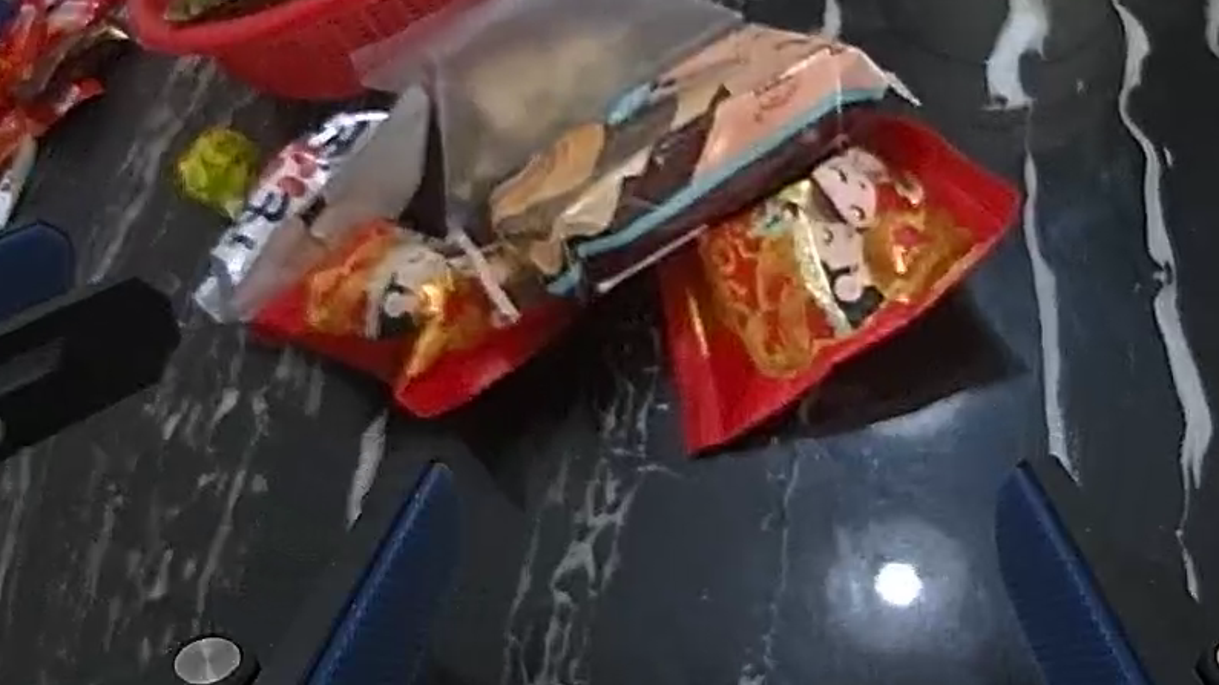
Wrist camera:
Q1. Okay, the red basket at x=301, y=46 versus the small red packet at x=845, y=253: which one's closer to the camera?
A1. It looks like the small red packet is nearer.

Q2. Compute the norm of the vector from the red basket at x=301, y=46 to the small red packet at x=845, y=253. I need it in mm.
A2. About 161 mm, straight-line.

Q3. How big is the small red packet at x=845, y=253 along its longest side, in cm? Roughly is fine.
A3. 8 cm.

